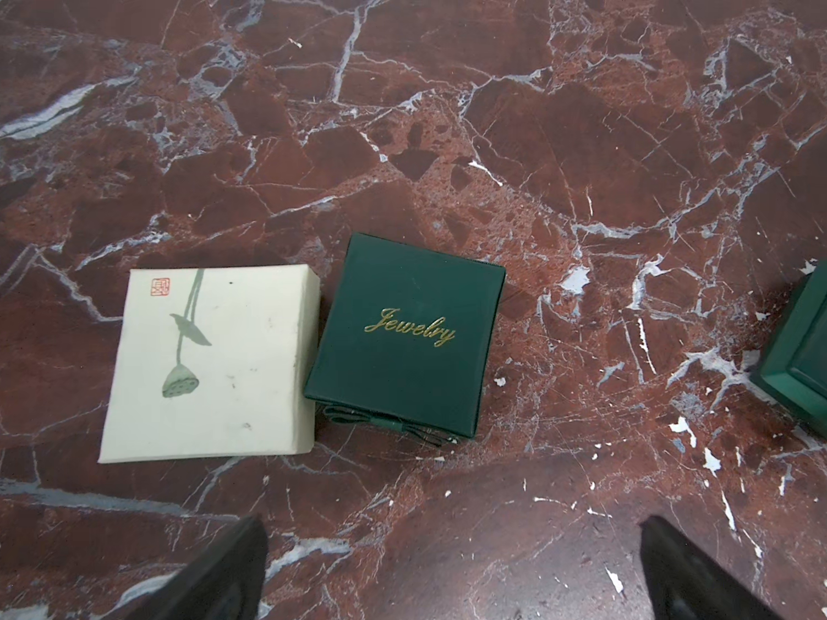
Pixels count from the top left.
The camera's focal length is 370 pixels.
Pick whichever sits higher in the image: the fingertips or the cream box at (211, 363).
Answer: the cream box at (211, 363)
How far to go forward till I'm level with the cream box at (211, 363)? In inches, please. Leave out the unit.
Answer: 3.5
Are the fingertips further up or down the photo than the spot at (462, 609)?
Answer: up
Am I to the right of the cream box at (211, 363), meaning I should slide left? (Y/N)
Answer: Y
